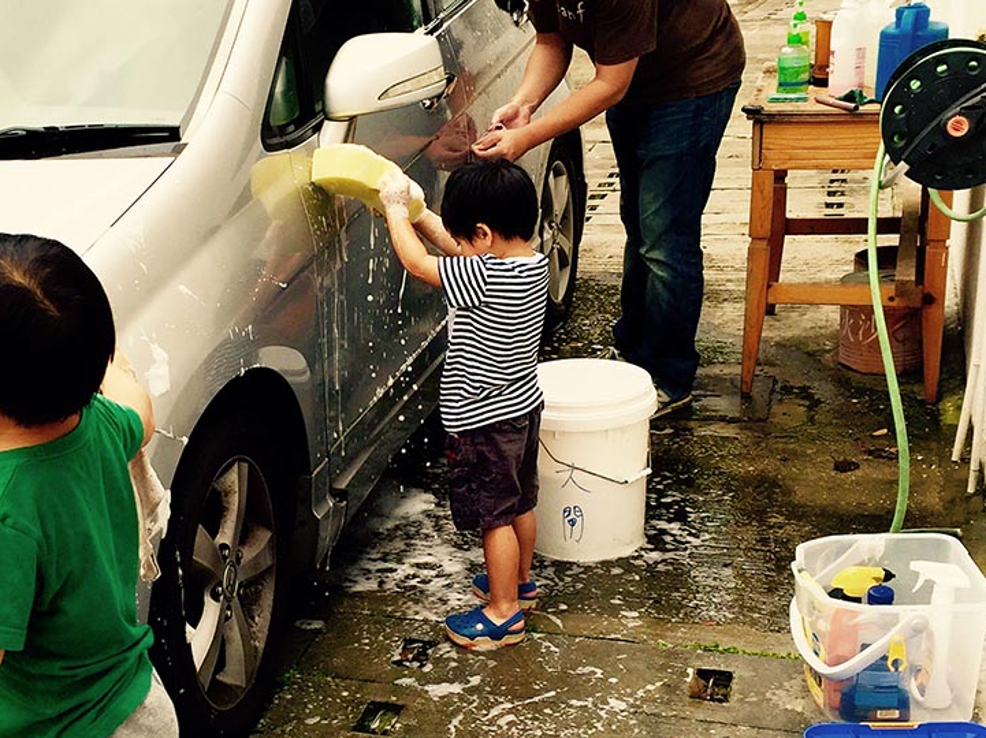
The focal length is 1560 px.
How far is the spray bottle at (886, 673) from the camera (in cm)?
341.2
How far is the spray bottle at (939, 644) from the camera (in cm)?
341.6
